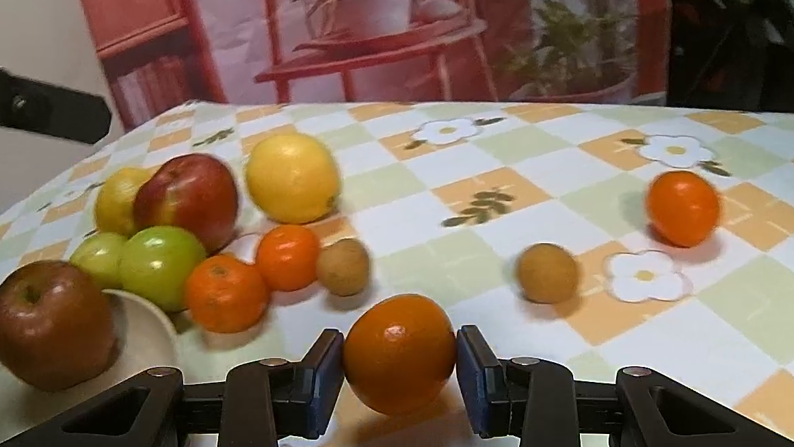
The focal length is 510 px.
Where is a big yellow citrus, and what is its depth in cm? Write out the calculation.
Location: (291, 179)
Opposite edges: (244, 176), (340, 176)
Size in pixels = 340 - 244 = 96 px
Physical size ≈ 5.9 cm
Distance from the camera = focal length × physical size / size in pixels = 510 × 5.9 / 96 = 31.3 cm
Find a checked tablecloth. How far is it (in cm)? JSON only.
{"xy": [765, 288], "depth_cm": 18.5}
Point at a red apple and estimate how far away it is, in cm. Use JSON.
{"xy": [50, 325], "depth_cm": 18.2}
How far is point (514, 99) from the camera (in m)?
1.070
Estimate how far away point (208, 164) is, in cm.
28.6
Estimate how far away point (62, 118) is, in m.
0.154
